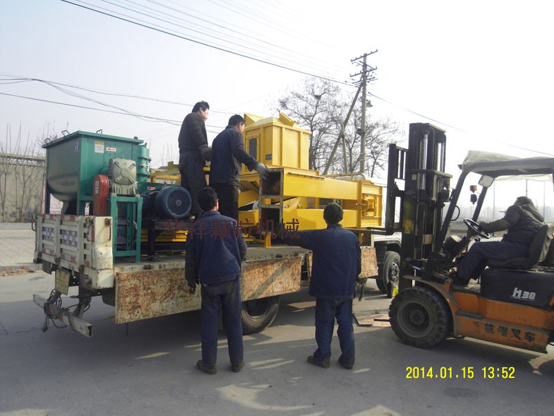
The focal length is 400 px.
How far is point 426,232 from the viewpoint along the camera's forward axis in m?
5.94

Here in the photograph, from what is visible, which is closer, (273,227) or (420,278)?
(420,278)

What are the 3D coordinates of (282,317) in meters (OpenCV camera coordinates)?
(0.08, 1.77, 6.53)

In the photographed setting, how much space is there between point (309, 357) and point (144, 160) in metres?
3.07

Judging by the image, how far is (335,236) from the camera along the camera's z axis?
14.2 ft

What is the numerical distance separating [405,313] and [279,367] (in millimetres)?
1942

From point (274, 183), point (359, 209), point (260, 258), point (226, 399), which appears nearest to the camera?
point (226, 399)

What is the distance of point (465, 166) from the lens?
5195 millimetres

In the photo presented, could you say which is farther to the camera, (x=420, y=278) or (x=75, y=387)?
(x=420, y=278)

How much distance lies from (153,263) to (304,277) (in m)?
2.53

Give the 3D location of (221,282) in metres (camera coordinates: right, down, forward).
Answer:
(-0.56, 0.74, 4.02)

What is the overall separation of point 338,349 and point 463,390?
1.50 meters

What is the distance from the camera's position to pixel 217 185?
5191 mm

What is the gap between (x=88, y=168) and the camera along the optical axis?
463cm

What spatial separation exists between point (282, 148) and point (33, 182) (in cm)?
2130

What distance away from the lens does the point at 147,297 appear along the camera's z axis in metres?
4.05

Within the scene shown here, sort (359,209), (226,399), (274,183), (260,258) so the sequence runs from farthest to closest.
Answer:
1. (359,209)
2. (274,183)
3. (260,258)
4. (226,399)

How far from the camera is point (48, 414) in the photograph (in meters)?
3.24

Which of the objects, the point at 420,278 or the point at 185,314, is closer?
the point at 420,278

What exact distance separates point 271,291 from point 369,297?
3769 millimetres

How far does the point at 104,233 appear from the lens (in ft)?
12.7

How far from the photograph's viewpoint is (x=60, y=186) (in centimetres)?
516

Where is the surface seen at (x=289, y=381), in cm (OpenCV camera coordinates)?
(12, 171, 397)
